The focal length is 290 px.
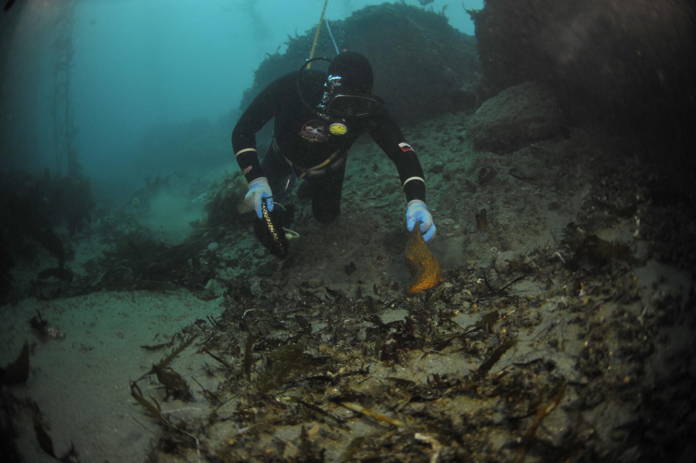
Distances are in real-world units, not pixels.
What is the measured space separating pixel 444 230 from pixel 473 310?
207 cm

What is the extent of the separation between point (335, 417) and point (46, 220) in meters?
6.87

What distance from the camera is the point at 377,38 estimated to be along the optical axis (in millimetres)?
9484

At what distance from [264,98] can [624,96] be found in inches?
170

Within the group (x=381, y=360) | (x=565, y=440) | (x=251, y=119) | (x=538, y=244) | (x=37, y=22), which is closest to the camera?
(x=565, y=440)

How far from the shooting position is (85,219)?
965 centimetres

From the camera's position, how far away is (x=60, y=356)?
1.70 m

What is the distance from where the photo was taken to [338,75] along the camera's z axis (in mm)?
3799

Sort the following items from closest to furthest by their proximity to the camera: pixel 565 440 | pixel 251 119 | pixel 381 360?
pixel 565 440 < pixel 381 360 < pixel 251 119

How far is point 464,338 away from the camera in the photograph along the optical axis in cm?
178

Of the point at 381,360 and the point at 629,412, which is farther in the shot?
the point at 381,360

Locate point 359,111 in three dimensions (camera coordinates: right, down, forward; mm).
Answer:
(152, -1609, 3842)

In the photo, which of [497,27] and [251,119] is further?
[497,27]

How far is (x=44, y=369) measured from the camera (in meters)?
1.56

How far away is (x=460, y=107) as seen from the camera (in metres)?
7.80

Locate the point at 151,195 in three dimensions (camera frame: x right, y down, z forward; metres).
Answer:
(-8.45, -1.54, 12.30)

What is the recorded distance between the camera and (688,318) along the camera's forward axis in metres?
1.20

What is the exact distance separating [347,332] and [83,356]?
168cm

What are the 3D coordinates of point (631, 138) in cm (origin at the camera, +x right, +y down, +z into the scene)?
(301, -98, 303)

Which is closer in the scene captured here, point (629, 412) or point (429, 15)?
point (629, 412)

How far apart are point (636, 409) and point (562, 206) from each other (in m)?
2.97

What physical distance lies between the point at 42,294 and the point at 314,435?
9.43 ft

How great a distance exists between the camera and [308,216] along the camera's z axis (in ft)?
17.4
